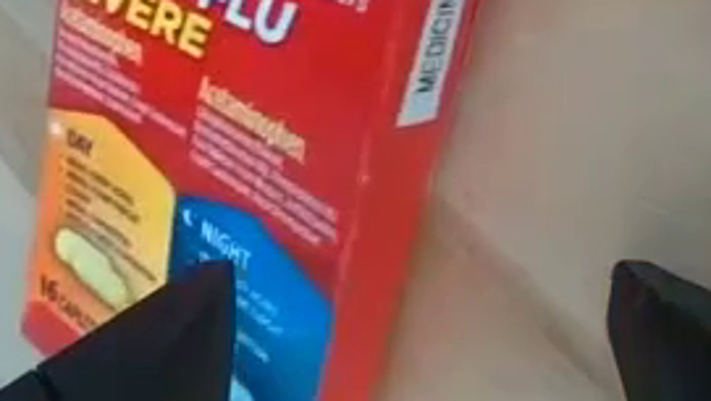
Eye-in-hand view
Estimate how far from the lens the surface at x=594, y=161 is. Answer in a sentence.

The surface at x=594, y=161 sits about 11.1cm away.

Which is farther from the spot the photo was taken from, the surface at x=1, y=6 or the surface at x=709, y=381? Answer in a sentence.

That's the surface at x=1, y=6.

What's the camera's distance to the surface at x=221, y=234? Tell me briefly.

Looks like 13.1cm.

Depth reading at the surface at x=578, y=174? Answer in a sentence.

That's 11.3cm.

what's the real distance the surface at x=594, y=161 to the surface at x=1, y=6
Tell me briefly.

Around 15.2cm.

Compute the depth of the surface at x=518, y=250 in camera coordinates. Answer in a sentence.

I'd say 12.1cm.

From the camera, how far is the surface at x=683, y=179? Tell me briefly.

Somewhere near 10.4cm.

